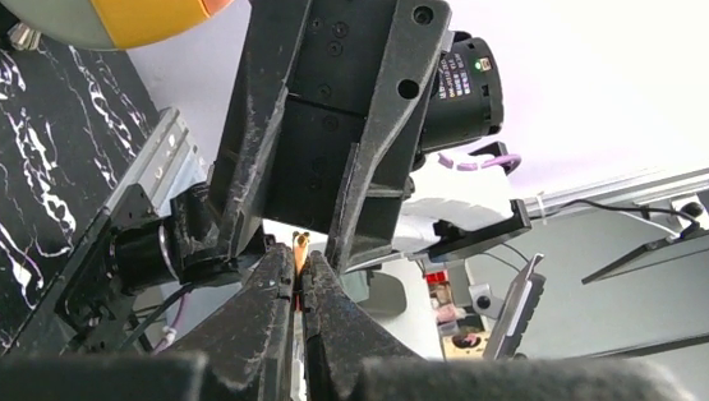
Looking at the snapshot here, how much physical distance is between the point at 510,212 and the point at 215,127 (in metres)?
0.430

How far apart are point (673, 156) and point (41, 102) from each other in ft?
2.629

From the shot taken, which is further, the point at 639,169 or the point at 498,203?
the point at 639,169

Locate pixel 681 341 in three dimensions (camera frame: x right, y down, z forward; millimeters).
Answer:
(1607, 696, 2869)

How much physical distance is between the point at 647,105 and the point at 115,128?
26.51 inches

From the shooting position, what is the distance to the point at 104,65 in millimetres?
587

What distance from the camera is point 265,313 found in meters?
0.094

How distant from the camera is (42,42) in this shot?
19.09 inches

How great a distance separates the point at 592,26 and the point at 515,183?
23.5 centimetres

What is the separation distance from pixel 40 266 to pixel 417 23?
355 mm

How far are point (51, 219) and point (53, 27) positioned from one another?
0.155 meters

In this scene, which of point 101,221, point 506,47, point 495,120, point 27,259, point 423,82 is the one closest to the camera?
point 423,82

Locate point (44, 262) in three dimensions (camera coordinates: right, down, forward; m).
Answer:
(-0.245, 0.049, 0.416)

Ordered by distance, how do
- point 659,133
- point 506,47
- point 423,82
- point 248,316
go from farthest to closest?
point 659,133 → point 506,47 → point 423,82 → point 248,316

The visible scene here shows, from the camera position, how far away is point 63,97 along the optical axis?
0.498 meters

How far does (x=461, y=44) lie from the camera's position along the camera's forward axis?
12.07 inches

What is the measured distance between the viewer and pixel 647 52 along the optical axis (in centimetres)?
72.0

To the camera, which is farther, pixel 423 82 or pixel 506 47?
pixel 506 47

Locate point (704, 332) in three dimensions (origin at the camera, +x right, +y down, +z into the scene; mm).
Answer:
(1746, 662, 2921)

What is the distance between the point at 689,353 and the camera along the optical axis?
9.464 feet

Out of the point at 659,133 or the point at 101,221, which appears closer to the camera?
the point at 101,221

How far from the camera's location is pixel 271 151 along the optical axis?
193 millimetres

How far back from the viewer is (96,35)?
41.7cm
